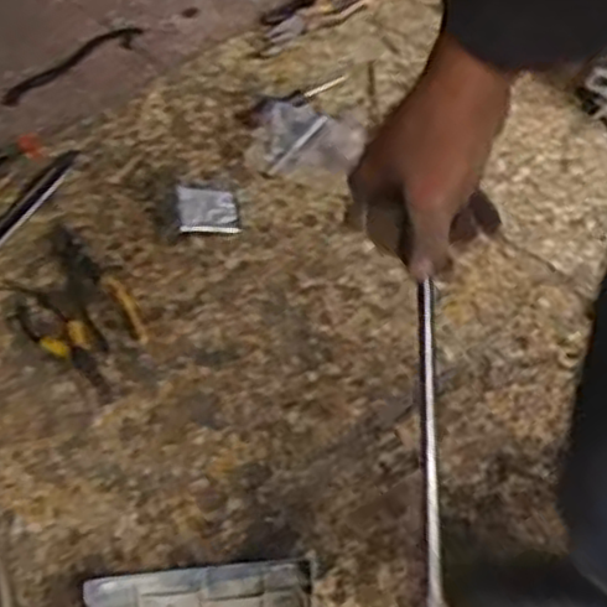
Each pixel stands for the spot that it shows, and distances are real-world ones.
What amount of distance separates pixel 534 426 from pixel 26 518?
53.9 cm

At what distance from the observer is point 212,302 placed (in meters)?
1.025

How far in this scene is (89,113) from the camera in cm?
122.1

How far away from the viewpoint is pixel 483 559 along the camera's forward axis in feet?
2.770

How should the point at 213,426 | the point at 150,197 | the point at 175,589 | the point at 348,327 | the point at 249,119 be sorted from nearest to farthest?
the point at 175,589, the point at 213,426, the point at 348,327, the point at 150,197, the point at 249,119

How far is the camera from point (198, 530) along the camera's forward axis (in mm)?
841

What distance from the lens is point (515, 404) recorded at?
965 millimetres

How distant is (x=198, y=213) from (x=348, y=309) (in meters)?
0.230

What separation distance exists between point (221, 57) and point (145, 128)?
21.0cm

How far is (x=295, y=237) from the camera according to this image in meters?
1.102

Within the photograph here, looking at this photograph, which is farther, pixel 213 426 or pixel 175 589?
pixel 213 426

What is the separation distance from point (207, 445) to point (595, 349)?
1.614ft

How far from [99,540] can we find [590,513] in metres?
0.460

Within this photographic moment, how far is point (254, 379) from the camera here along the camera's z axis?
96.1 centimetres

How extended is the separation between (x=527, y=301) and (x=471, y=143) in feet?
2.060

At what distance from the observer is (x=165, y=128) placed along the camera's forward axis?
121.4cm

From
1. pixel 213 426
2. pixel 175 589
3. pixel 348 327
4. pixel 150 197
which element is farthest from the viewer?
pixel 150 197

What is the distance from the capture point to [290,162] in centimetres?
118.6

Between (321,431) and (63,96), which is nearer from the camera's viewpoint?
(321,431)

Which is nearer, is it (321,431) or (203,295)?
(321,431)

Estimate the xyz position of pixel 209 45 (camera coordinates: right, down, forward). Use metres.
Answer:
(-0.147, -0.406, 1.356)

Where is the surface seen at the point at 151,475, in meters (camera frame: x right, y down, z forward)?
(-0.155, 0.175, 0.875)

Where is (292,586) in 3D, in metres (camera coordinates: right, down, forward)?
(-0.010, 0.259, 0.792)
